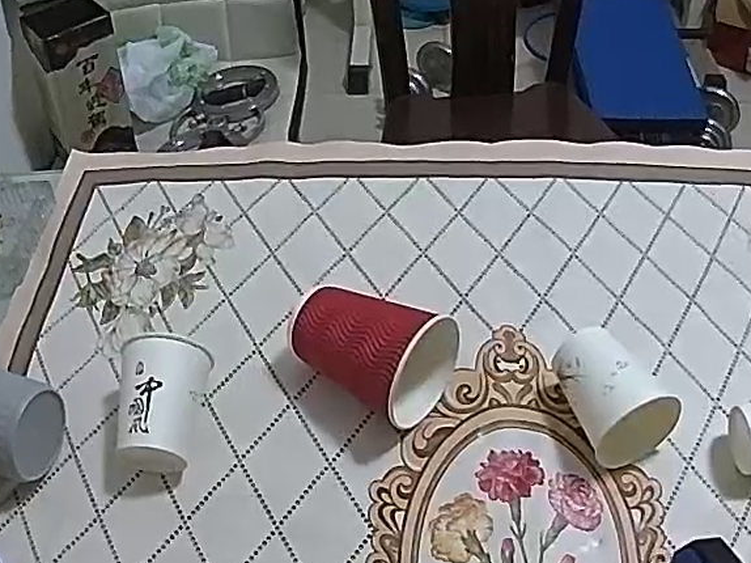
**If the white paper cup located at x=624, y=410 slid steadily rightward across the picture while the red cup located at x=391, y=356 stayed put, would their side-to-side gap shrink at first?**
no

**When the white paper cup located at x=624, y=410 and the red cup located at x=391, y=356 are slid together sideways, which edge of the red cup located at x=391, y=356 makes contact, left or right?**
right

